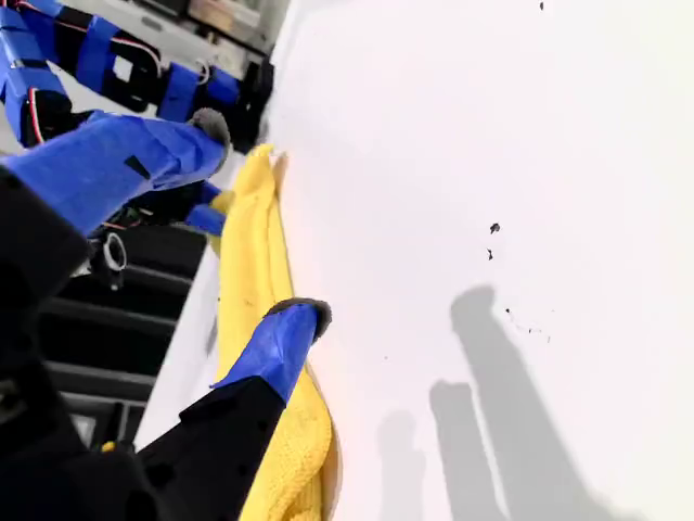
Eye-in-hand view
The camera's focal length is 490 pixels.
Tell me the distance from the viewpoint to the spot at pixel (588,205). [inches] Close to 4.7 inches.
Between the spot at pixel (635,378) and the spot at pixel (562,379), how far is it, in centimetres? My estimate is 1.8 centimetres.
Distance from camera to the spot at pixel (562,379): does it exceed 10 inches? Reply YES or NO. NO
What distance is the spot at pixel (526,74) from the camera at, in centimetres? 14.4 centimetres from the camera.
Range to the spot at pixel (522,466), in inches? It's about 4.8 inches away.
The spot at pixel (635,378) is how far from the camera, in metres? About 0.101 metres.
